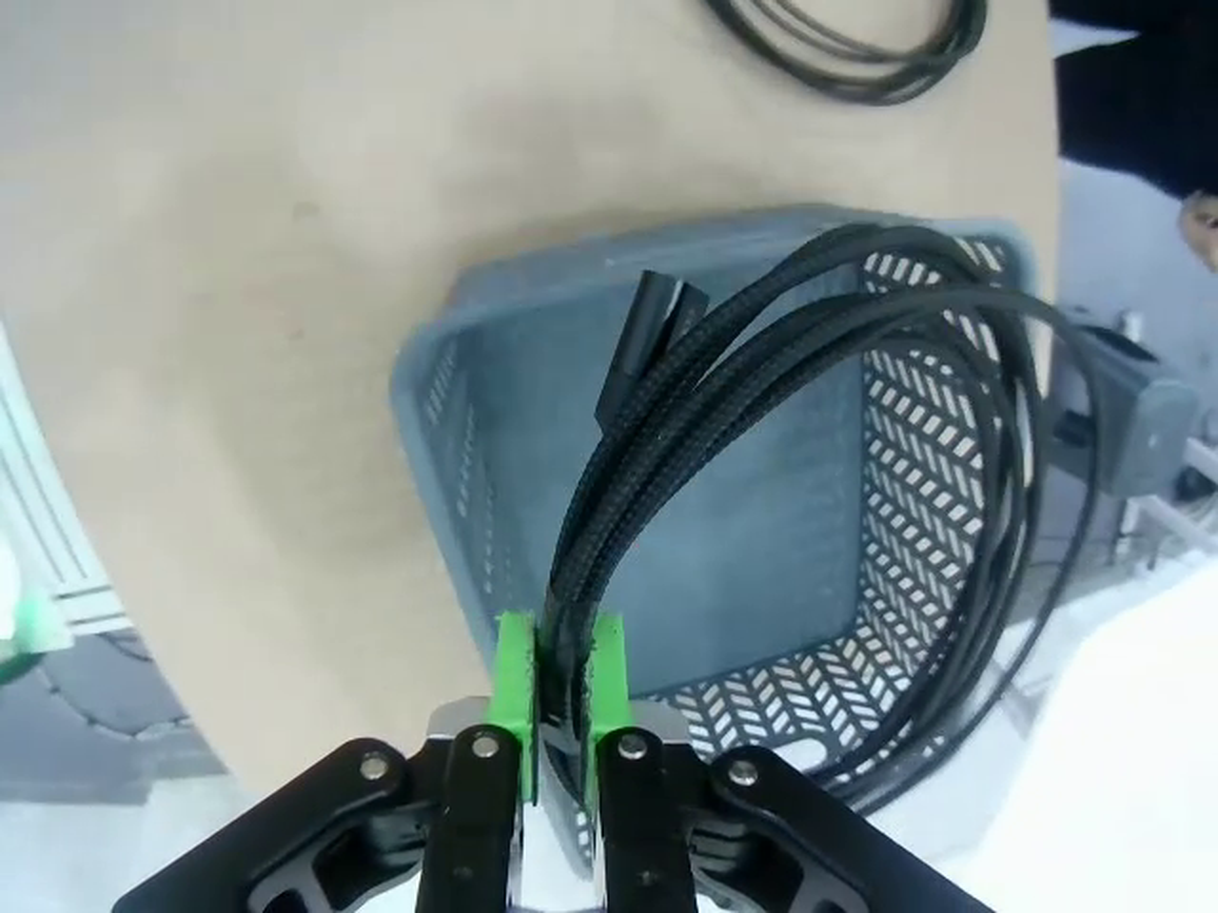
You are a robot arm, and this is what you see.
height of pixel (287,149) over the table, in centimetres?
0.0
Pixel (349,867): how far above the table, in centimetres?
25.5
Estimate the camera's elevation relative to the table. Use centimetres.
31.3
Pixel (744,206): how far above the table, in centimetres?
0.0
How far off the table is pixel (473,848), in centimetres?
26.2
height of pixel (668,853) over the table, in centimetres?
26.6
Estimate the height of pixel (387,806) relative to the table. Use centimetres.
25.1
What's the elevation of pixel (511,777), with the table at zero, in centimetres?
24.8
